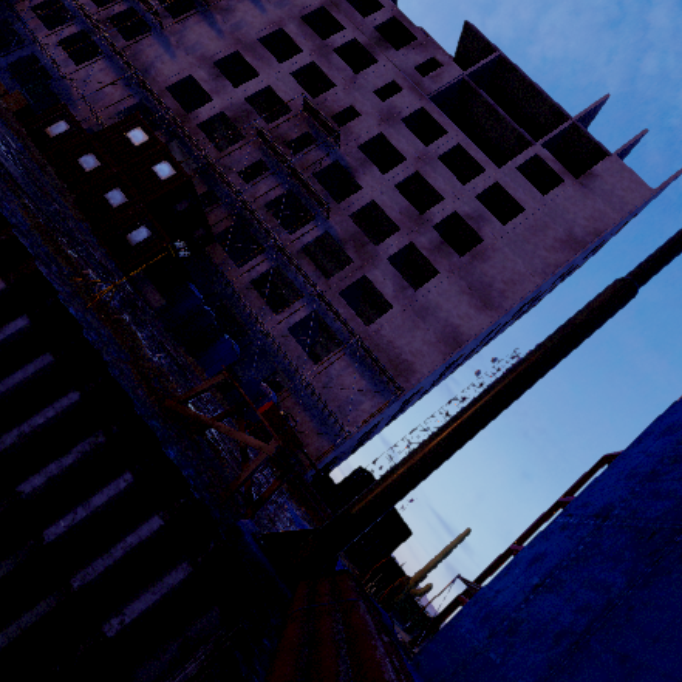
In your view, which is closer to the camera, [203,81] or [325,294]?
[325,294]

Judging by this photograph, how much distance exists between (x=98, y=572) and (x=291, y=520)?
32.3 ft

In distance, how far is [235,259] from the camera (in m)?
37.3

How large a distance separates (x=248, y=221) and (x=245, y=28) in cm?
1677

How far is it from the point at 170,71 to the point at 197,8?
643 centimetres

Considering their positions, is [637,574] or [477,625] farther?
[477,625]

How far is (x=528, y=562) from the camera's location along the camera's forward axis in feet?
59.4

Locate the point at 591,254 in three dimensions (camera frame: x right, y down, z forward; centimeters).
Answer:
(2262, -776, 4397)

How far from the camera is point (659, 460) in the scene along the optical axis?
1747cm

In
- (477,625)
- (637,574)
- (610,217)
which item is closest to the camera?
(637,574)

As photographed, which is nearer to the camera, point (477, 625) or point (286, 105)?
point (477, 625)

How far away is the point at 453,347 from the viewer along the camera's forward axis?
3053cm

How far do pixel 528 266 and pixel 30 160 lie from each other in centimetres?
2762

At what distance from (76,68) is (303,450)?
32.1 meters

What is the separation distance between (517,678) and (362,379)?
61.4 ft

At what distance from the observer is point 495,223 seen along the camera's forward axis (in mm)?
33468

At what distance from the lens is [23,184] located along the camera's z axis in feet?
31.0

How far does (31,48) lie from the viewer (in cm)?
3662

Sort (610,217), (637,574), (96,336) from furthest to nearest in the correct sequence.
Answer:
(610,217) → (637,574) → (96,336)

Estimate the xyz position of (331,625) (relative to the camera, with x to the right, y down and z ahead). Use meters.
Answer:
(-0.04, 1.45, 2.51)

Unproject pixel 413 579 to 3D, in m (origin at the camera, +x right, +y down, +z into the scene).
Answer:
(3.76, 12.21, 25.08)

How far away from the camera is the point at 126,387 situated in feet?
18.3

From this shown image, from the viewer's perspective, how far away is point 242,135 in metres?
37.0
